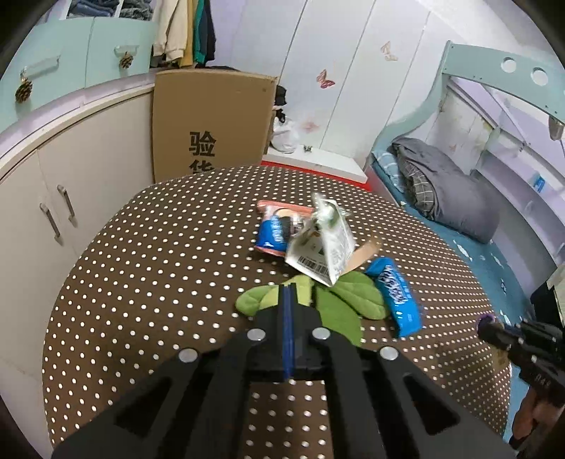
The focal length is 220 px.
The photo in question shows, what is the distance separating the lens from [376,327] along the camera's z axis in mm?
172

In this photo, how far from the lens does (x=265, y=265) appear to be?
0.199 metres

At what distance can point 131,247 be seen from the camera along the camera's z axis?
0.170m

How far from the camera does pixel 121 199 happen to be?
600 mm

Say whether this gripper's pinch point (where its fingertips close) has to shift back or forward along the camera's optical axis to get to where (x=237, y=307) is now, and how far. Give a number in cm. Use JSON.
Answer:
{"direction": "forward", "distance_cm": 2.5}

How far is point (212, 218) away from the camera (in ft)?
0.745

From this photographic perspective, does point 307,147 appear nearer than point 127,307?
No

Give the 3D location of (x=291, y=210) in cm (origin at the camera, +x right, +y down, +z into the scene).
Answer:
(0.8, -2.7, 23.9)

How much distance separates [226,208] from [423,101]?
5.630 ft

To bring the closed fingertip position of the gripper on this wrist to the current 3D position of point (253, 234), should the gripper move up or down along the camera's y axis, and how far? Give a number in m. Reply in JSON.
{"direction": "up", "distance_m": 0.035}

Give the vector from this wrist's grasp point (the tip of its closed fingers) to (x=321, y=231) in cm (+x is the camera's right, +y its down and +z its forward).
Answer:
(3.0, -3.8, 4.1)

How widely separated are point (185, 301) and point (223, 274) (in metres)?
0.042

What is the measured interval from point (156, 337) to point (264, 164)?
1142 mm

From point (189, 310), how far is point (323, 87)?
4.838ft

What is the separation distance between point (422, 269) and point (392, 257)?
0.174 ft

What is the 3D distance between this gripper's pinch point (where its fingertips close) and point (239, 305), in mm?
46

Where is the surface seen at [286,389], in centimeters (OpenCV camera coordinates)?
(0.2, 10.6, 12.1)

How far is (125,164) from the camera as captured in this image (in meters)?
0.569

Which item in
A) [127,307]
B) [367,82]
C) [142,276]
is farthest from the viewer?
[367,82]

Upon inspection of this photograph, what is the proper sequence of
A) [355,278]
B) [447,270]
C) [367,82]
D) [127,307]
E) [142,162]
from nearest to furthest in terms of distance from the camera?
[127,307]
[355,278]
[447,270]
[142,162]
[367,82]

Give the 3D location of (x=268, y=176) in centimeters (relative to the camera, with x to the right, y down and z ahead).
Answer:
(-2.4, -9.0, 32.2)

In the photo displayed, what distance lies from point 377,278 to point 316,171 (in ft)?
3.730

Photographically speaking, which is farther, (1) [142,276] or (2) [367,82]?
(2) [367,82]

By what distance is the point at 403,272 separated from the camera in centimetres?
23.7

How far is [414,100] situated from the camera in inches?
44.94

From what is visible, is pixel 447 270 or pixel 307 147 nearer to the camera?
pixel 447 270

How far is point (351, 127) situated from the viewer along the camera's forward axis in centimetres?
134.7
